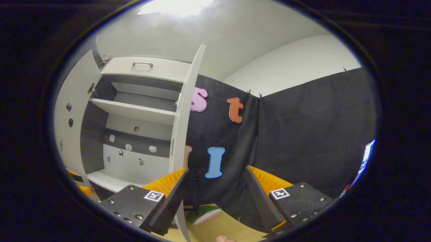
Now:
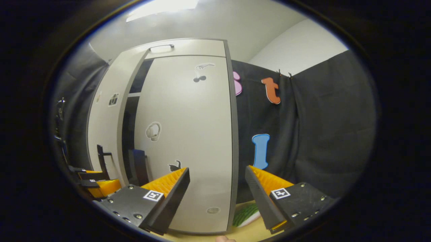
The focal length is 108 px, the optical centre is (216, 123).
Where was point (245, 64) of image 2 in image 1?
[217, 82]
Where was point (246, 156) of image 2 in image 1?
[202, 164]
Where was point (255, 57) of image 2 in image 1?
[235, 73]
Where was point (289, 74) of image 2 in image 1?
[259, 95]
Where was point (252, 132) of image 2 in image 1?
[208, 144]
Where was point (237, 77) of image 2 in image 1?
[205, 94]
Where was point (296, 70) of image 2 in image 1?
[267, 91]
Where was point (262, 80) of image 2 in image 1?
[228, 100]
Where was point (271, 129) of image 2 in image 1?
[227, 144]
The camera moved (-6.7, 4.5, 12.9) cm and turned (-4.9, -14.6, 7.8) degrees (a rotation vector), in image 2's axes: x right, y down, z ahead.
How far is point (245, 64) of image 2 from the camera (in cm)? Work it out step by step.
Same point in image 1: (217, 82)
Lens distortion: too large to triangulate
Depth by eye ≈ 83.2 cm
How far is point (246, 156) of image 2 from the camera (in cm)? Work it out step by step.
Same point in image 1: (202, 164)
Lens distortion: too large to triangulate
Depth by eye ≈ 67.4 cm
